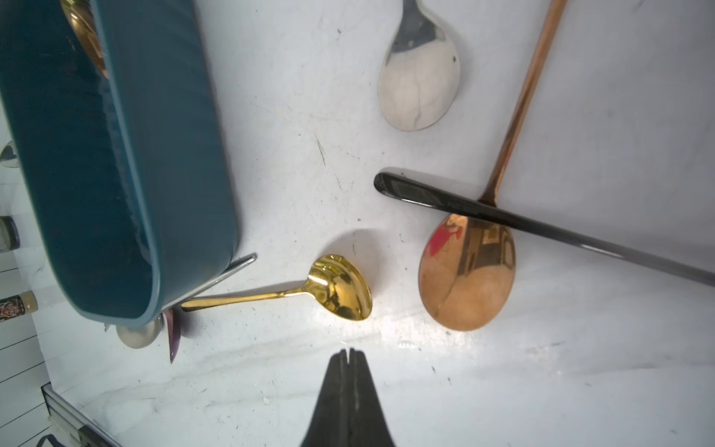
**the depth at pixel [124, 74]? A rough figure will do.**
12cm

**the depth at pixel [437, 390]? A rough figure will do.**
14cm

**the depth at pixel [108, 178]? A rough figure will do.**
23cm

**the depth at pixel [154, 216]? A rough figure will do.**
13cm

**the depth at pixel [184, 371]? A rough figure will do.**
27cm

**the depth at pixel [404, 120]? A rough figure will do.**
11cm

